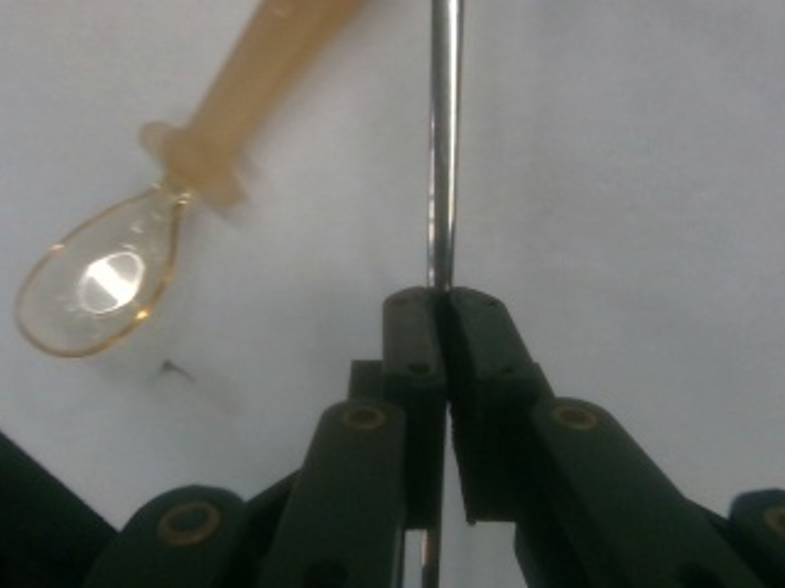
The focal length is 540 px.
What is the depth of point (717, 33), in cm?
12.6
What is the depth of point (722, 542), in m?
0.05
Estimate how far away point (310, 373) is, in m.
0.14
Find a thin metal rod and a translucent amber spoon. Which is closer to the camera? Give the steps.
Thin metal rod: pixel (440, 275), depth ≈ 9.3 cm
Translucent amber spoon: pixel (99, 280), depth ≈ 13.7 cm
Depths: 9.3 < 13.7
Closer: thin metal rod
